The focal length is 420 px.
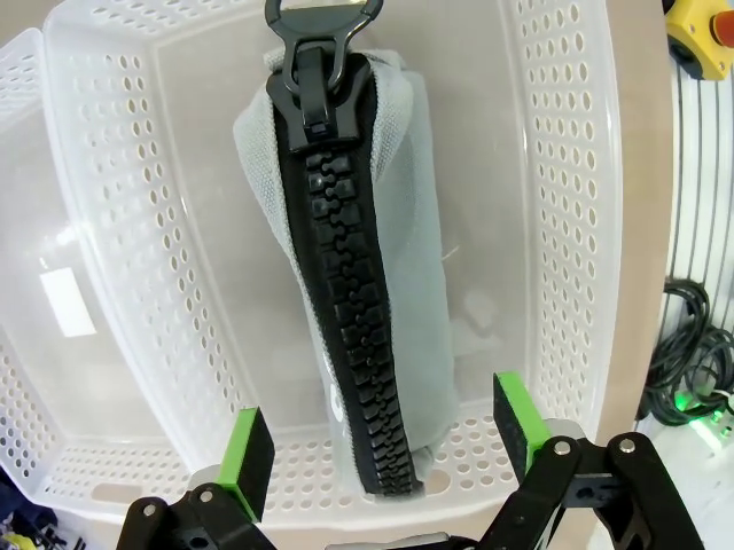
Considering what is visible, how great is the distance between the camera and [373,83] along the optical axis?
11.7 cm

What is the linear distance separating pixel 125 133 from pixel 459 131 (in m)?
0.16

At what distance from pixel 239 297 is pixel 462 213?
13.4 centimetres

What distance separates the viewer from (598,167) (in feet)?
0.47

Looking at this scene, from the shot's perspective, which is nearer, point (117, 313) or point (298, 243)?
point (298, 243)

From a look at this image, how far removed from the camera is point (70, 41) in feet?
0.39

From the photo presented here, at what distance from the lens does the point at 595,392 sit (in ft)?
0.59

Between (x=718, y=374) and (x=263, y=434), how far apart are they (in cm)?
55.9

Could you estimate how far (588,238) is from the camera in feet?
0.54

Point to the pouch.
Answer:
(395, 308)

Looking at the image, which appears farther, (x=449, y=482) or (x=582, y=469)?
(x=449, y=482)

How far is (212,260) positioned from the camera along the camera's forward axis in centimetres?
22.5

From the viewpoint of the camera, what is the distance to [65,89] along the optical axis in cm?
12.3

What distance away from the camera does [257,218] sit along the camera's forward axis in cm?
21.5

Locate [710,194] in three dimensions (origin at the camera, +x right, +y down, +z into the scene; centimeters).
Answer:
(37.0, -9.5, 33.6)

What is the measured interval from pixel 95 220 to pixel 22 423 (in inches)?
9.78

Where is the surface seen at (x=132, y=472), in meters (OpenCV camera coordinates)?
(-0.178, 0.143, 0.255)

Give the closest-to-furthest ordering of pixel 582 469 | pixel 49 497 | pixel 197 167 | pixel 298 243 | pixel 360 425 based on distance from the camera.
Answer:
pixel 582 469 < pixel 298 243 < pixel 360 425 < pixel 197 167 < pixel 49 497
